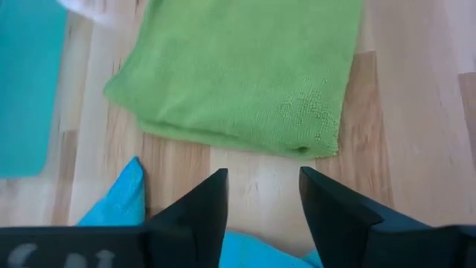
For the fingers to line up with the green towel at pixel (230,79), the hand should shift 0.019 m left.
The move that takes the tool tip to the blue towel at pixel (120,209), in its own frame, is 0.122 m left, 0.084 m down and 0.088 m forward.
Measured along the approach axis, the fingertips are short of the green towel at pixel (230,79) by 0.119 m.
In the tool frame, the up-or-down offset from the tool line to the green towel at pixel (230,79) is 0.030 m up.
